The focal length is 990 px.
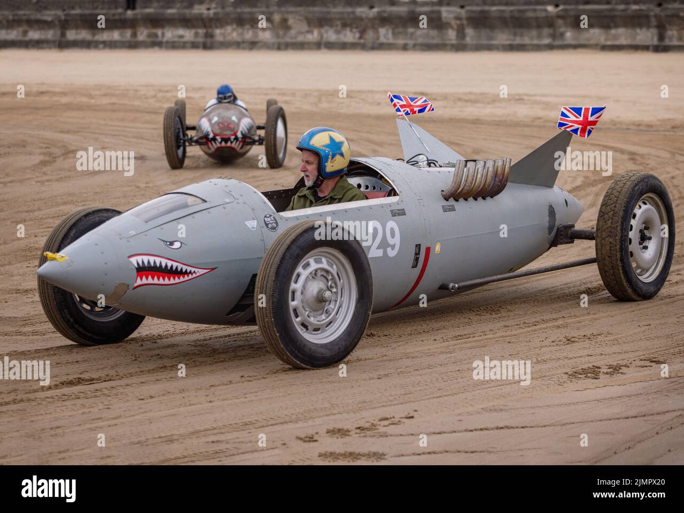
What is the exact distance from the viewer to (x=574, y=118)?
8.25m

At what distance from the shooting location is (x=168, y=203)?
6.42 metres

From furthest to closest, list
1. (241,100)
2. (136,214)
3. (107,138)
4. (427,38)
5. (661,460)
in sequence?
(427,38) → (241,100) → (107,138) → (136,214) → (661,460)

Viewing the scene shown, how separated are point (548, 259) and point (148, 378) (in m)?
5.56

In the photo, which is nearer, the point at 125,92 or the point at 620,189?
the point at 620,189

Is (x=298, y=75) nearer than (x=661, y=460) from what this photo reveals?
No

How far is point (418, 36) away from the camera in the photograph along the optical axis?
32.1m

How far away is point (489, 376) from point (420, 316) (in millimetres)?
1892

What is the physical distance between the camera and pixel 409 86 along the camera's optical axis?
85.2 feet

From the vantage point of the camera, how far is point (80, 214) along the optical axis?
266 inches

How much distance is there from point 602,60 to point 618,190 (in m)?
20.6

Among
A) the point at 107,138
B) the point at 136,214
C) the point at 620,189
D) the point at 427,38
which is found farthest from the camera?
the point at 427,38

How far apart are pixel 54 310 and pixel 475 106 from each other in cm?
1828

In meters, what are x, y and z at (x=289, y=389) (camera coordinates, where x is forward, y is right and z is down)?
(5.84, -0.31, 0.79)

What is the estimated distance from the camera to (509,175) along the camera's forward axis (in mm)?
8373

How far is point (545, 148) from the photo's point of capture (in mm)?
8412

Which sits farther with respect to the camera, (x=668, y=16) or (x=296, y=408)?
(x=668, y=16)

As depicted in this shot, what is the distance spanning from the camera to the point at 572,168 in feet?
52.7

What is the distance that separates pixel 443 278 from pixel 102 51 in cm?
3082

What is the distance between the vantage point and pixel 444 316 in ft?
26.2

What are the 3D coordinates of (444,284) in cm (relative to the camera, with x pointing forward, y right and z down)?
(757, 79, 21)
